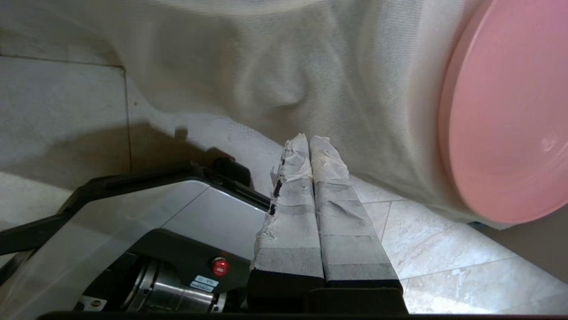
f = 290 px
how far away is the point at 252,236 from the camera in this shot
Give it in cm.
46.8 centimetres

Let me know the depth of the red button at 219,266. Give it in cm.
46.1 centimetres

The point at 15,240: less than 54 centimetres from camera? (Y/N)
Y

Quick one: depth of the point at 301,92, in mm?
184 millimetres

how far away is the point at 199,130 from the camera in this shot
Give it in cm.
62.9 centimetres

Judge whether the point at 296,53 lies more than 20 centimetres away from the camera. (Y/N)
N

